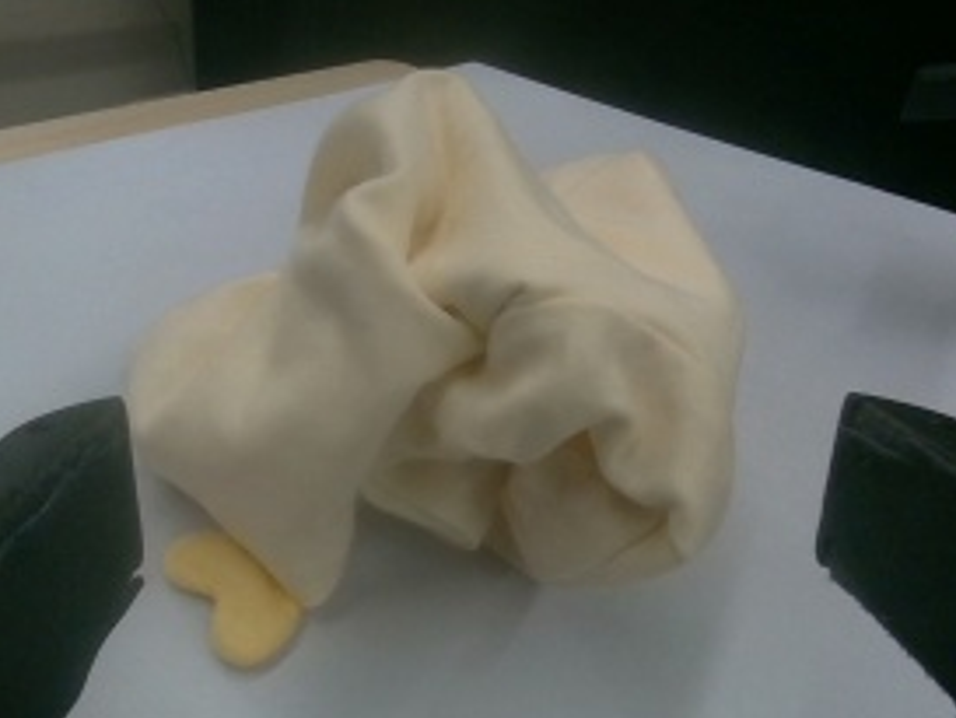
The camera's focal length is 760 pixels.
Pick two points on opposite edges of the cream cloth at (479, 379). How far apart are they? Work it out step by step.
Physical size ≈ 15.5 cm
Edge pixels: (294, 592), (659, 172)
Apparent size = sqrt((659 - 294)^2 + (592 - 172)^2) = 556 px
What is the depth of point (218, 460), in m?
0.187
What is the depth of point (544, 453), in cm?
15.4
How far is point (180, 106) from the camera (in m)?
0.567
